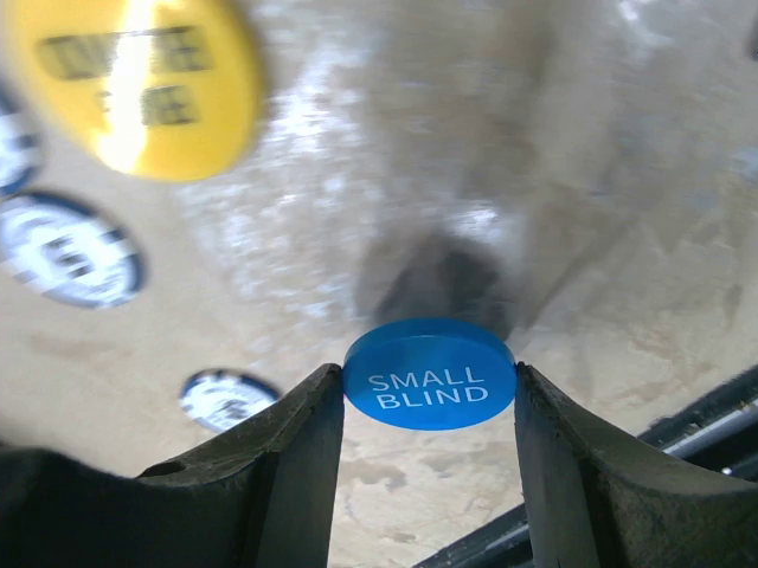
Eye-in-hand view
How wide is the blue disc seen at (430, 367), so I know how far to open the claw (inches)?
Just about 1.8 inches.

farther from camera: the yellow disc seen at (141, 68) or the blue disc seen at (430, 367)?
That's the blue disc.

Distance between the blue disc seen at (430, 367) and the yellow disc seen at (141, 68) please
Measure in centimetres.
approx 9.4 centimetres

